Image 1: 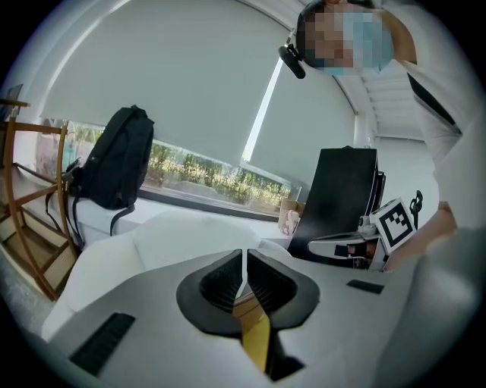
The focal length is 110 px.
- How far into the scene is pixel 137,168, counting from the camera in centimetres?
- Relative to the camera, pixel 137,168 sits at a depth of 40.7 cm.
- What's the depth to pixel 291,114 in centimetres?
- The depth of pixel 291,114 is 77.6 cm.
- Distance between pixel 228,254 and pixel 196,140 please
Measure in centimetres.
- In the real scene, pixel 228,254 and pixel 196,140 are separated by 67.0 cm, point to point.
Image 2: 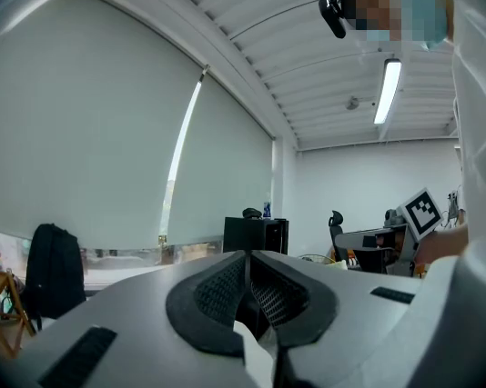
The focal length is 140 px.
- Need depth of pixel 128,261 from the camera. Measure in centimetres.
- Pixel 128,261 is at a depth of 105.6 cm.
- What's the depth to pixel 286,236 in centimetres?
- The estimated depth of pixel 286,236 from the camera is 115.8 cm.
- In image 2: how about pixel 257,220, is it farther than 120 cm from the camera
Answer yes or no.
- no
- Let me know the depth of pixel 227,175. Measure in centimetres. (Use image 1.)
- Pixel 227,175 has a depth from the camera of 90.6 cm.
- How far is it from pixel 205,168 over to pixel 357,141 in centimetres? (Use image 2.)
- A straight line from pixel 205,168 to pixel 357,141 would be 315.4 cm long.
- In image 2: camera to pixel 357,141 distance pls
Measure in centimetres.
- The scene depth at pixel 357,141 is 233.0 cm.
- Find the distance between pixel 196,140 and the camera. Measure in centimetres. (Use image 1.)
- The distance from the camera to pixel 196,140 comes out to 60.2 cm.
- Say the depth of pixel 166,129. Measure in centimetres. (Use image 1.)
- The estimated depth of pixel 166,129 from the camera is 51.2 cm.
